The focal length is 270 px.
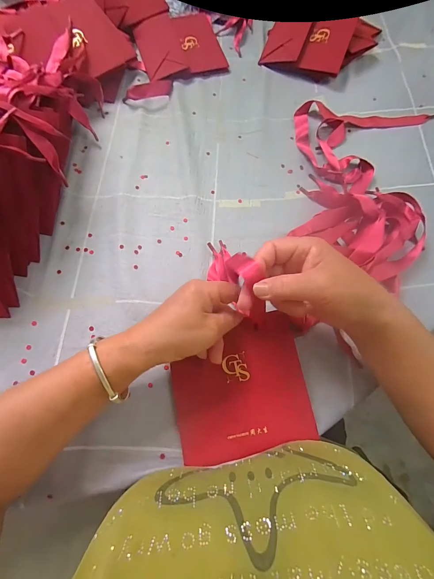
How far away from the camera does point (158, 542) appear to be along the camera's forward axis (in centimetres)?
19.4

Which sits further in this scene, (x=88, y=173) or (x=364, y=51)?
(x=364, y=51)

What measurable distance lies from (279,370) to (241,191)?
0.822 ft

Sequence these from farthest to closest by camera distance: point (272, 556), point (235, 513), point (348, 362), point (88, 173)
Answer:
point (88, 173) → point (348, 362) → point (235, 513) → point (272, 556)

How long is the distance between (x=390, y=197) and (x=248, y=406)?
0.345 m

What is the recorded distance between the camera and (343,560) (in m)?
0.168

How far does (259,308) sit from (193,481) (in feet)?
0.556

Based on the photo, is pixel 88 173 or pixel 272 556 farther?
pixel 88 173

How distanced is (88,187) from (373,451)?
4.337ft

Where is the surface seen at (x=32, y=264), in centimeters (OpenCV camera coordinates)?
(-23.0, -3.1, 33.9)

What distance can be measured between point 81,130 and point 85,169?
0.080m

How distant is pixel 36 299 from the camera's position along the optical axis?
0.326m

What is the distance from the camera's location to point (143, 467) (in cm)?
26.7

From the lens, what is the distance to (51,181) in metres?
0.335

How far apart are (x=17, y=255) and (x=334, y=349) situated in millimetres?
387

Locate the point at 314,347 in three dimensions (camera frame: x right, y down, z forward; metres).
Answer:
(0.117, 0.069, 0.324)

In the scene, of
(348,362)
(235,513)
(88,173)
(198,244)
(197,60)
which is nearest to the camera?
(235,513)

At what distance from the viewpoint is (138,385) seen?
29.6 cm

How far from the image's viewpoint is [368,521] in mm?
184

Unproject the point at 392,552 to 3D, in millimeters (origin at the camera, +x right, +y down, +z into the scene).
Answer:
(108, 162, 168)

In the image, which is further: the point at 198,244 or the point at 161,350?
the point at 198,244

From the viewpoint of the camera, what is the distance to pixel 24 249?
1.061ft

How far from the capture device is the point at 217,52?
1.593 feet
